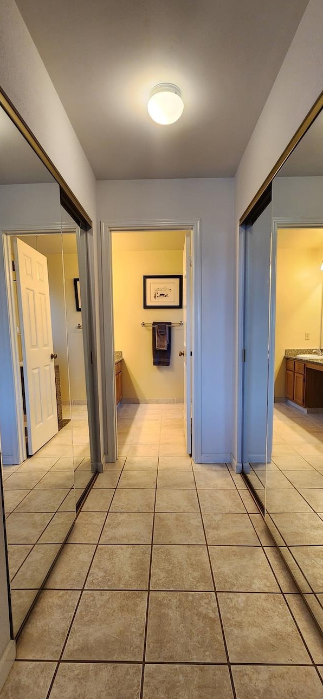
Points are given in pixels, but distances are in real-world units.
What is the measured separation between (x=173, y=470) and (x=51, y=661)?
152 cm

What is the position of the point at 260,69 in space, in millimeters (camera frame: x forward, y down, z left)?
(1442, -1335, -476)

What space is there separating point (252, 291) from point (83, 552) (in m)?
1.97

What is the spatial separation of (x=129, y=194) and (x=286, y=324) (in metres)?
1.68

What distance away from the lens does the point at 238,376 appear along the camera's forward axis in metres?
2.30

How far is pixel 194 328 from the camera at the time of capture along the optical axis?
2.46 meters

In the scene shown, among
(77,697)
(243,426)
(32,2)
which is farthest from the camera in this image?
(243,426)

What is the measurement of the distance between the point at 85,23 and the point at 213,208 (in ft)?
4.56

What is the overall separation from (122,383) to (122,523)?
3135mm

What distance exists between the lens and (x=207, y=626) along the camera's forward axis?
1104 millimetres

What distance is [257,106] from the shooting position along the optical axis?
1.66 meters

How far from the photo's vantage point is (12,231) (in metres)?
1.10

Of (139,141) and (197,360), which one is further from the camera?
(197,360)

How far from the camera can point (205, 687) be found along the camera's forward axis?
908 mm

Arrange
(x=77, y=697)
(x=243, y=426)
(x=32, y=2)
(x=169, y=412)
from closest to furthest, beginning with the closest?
(x=77, y=697) → (x=32, y=2) → (x=243, y=426) → (x=169, y=412)

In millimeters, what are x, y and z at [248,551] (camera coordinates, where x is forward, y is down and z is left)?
(1486, 1054, -453)

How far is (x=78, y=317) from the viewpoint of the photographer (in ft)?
6.76

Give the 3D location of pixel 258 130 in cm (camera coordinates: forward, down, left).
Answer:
(177, -129, -57)

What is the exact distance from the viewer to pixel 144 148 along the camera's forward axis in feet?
6.50

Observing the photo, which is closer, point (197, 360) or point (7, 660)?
point (7, 660)

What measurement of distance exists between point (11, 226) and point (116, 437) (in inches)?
79.0

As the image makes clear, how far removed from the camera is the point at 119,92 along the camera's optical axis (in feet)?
5.10

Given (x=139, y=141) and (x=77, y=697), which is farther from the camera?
(x=139, y=141)
